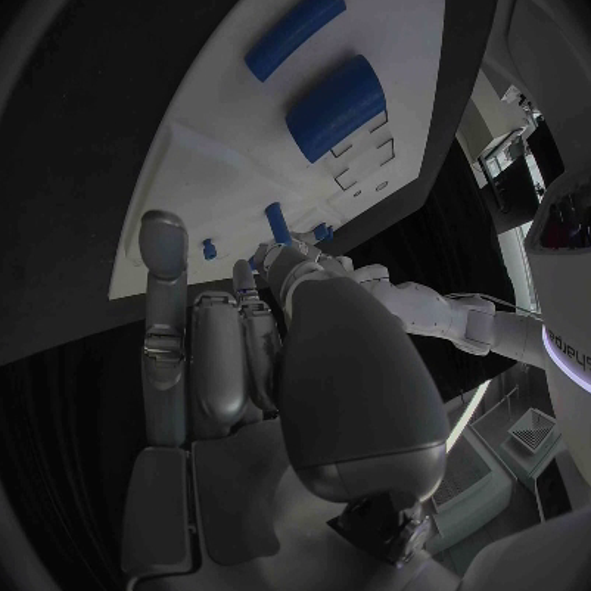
**Quick one: depth of the spot at pixel (x=261, y=108), in cm? Just the number.**
9.9

**Quick one: depth of the spot at pixel (x=173, y=179), in cm? Just the number.**
9.9

**Quick one: depth of the spot at pixel (x=313, y=168), in cm? Just the number.**
18.4

**Quick one: depth of the spot at pixel (x=167, y=165), in cm? Just the number.**
8.9

